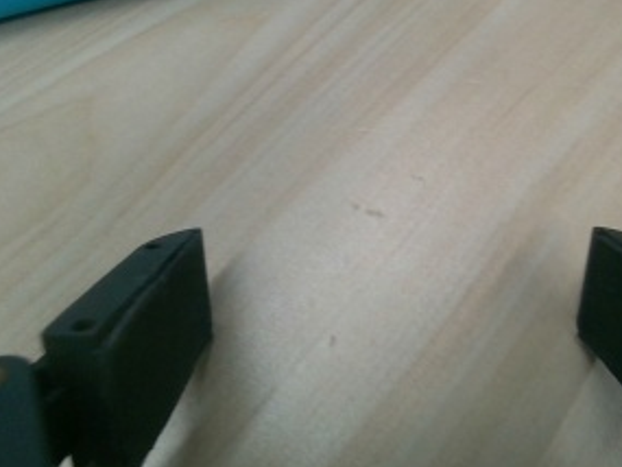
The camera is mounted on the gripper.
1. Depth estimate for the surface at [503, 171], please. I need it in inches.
around 4.5 in
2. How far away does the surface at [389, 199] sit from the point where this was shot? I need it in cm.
around 11.4 cm
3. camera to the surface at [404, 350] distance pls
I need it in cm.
around 9.9 cm
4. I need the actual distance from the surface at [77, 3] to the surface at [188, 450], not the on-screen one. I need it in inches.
around 5.2 in
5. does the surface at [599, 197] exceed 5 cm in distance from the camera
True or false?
true
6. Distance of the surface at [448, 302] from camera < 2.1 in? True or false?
false
